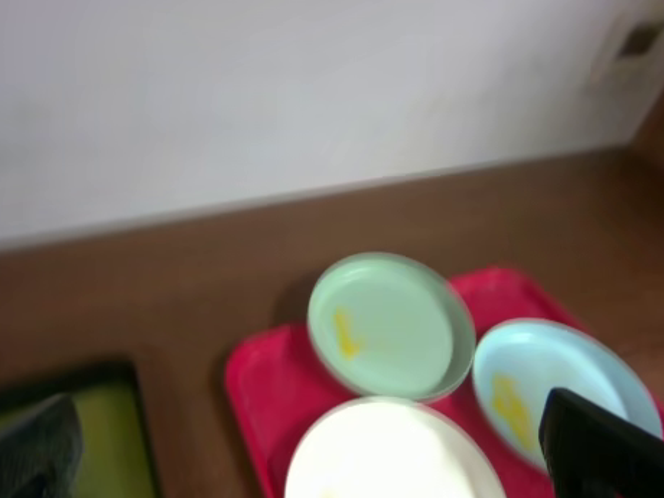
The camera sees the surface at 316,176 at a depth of 28.3 inches.
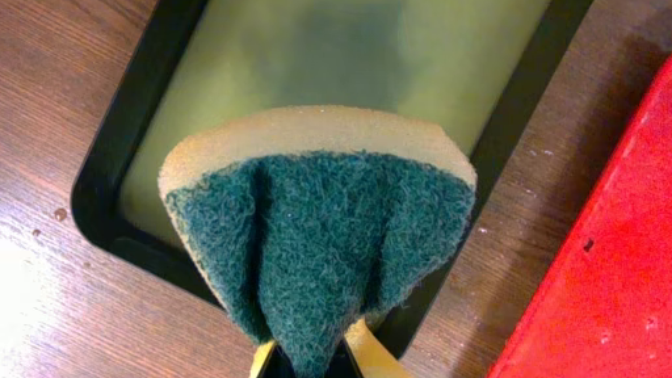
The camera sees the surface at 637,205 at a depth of 9.9 inches.
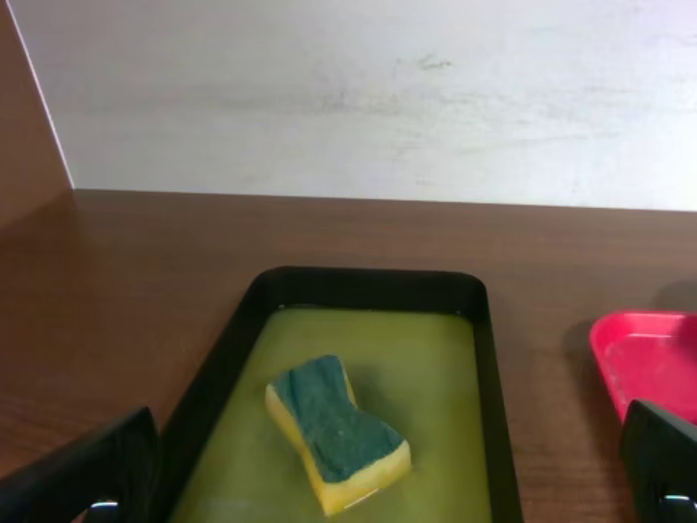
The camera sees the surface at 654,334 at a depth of 13.9 inches.
